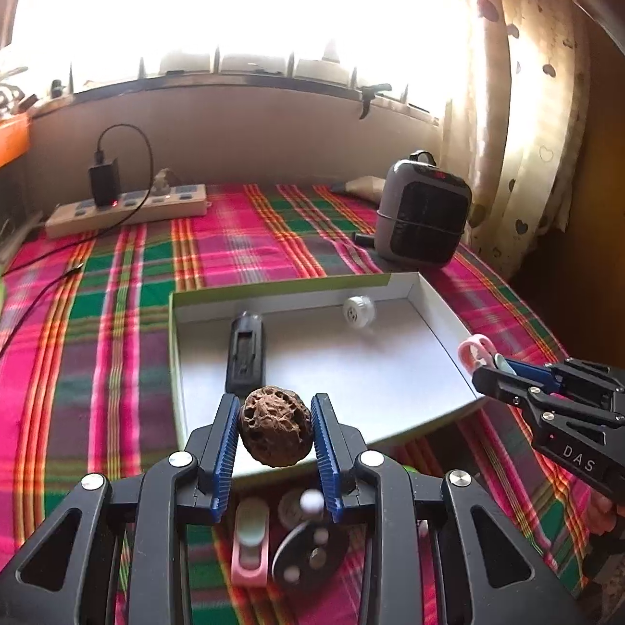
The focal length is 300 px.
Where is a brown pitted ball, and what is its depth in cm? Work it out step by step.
Pixel: (275, 421)
Opposite edges: (240, 431), (310, 421)
Apparent size = √((310 - 240)² + (431 - 421)²) = 71 px
Real size ≈ 2.6 cm
Depth = focal length × real size / apparent size = 300 × 2.6 / 71 = 11.0 cm
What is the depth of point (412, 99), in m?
0.489
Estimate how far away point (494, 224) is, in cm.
70.2
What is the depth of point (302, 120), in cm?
47.4
